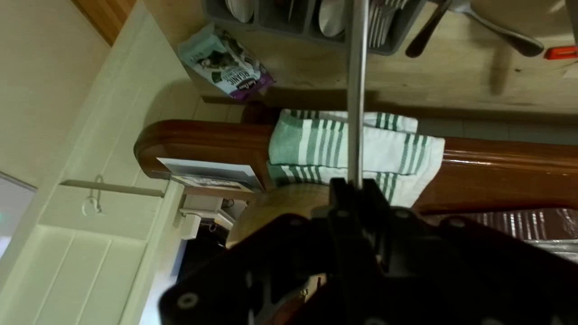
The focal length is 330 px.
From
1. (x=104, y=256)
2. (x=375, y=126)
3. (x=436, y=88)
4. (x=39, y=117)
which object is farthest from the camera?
(x=39, y=117)

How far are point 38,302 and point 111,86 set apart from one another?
0.504 meters

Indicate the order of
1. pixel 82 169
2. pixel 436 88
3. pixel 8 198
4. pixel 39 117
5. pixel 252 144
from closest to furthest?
1. pixel 252 144
2. pixel 436 88
3. pixel 82 169
4. pixel 8 198
5. pixel 39 117

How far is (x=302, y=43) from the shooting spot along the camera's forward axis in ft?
1.633

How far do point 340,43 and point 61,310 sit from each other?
69.4 cm

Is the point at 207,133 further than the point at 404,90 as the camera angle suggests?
No

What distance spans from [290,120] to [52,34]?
1.430 m

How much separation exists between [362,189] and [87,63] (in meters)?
1.777

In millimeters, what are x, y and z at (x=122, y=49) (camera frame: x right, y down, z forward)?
(-448, -302, 877)

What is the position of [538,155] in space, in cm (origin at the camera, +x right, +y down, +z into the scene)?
(32.2, -1.2, 43.3)

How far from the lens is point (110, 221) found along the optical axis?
2.286 feet

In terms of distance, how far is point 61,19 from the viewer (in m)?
1.416

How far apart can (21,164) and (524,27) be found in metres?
1.601

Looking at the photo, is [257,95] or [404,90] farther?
[257,95]

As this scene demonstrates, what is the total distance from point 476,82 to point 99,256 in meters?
0.766

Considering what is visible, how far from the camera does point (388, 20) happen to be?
0.419 metres

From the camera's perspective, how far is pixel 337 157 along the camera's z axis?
48.0 cm

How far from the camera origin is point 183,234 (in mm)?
793

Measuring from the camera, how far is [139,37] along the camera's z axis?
0.897 m

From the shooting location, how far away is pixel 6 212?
123.1 centimetres

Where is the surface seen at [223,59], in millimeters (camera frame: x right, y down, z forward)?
(-106, -161, 512)

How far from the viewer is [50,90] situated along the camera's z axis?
4.532 feet

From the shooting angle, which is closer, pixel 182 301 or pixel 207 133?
pixel 182 301
